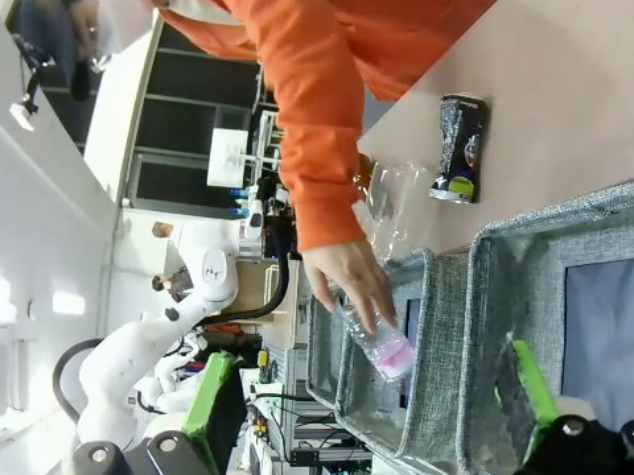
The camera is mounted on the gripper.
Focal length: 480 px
Q1. Tell me the distance from the viewpoint to the spot at (71, 312). Report lengths in m. Format: JSON
A1. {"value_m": 3.96}

Q2. Looking at this photo, what's the depth of the spot at (571, 293)? Report lengths in m. Format: JSON
A2. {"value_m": 0.37}

Q3. The spot at (53, 120) nearer to the lens than the spot at (293, 413)? Format: JSON
A3. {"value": false}

Q4. Give an estimate of the distance between the spot at (293, 413) and the spot at (377, 412). Report lengths in m. Format: JSON
A4. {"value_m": 1.71}

Q5. Depth of the spot at (377, 412) from the viewer? Report lengths in m. Format: JSON
A5. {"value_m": 0.68}

Q6. Where along the depth axis is the spot at (21, 221), counting from the camera? Report lengths in m. Format: JSON
A6. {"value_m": 2.98}

Q7. Now find how far the spot at (71, 312) is from the spot at (53, 120). Report lengths in m. Format: JSON
A7. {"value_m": 1.69}

